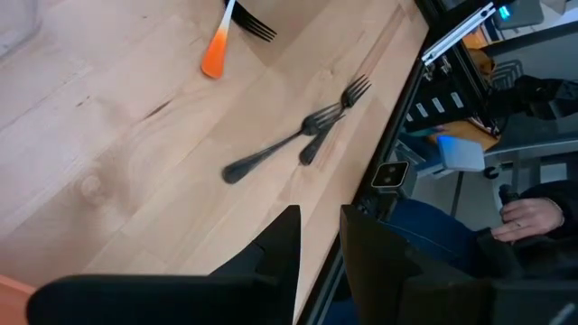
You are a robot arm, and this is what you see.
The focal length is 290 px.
Say which is nearer to the lens: the spot at (151, 62) or the spot at (489, 39). the spot at (151, 62)
What's the depth of the spot at (394, 240) in this frame? (in centimetres) No need to be exact. 8 cm
What depth does the camera see the spot at (315, 247) at? (in centimetres) No need to be exact. 32 cm
Which sits in front relative to the camera, the spot at (286, 25) or the spot at (197, 136)? the spot at (197, 136)
The spot at (342, 147) is less than 62 cm from camera, true? Answer yes or no. yes
How far are the spot at (315, 247) and the spot at (342, 147) from each other? (in centimetres) No need to be exact. 13 cm
